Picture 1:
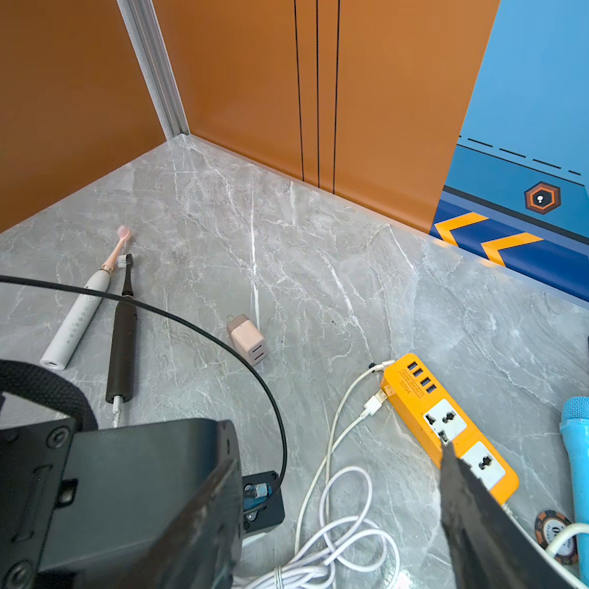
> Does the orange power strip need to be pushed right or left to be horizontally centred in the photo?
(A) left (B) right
A
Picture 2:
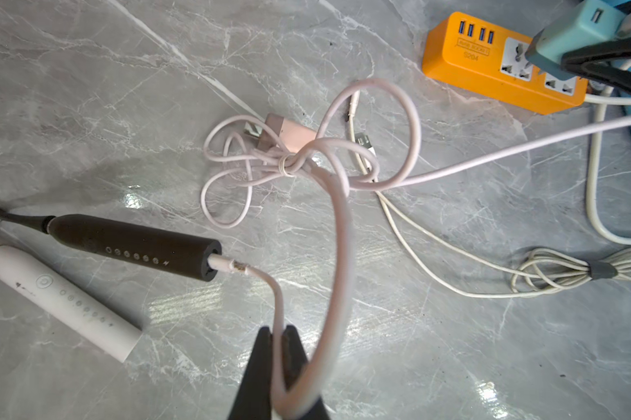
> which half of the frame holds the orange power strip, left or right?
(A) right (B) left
A
